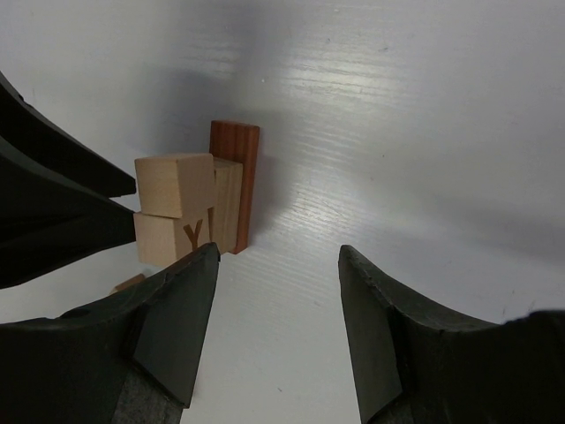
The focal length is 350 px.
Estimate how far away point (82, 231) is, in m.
0.18
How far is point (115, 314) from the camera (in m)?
0.07
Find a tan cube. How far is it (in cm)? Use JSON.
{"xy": [175, 183], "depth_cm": 17.4}
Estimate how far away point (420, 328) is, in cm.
6.2
